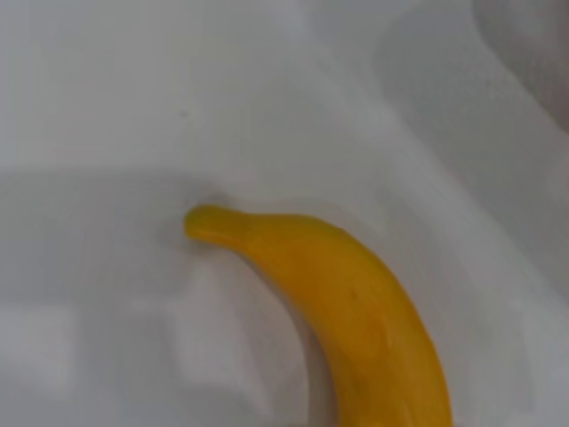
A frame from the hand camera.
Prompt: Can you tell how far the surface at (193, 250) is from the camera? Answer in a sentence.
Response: The depth of the surface at (193, 250) is 20.2 cm.

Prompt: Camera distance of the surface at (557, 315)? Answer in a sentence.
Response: The z-distance from the camera to the surface at (557, 315) is 21.3 cm.

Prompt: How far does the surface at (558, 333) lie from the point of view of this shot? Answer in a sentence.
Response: The depth of the surface at (558, 333) is 21.2 cm.

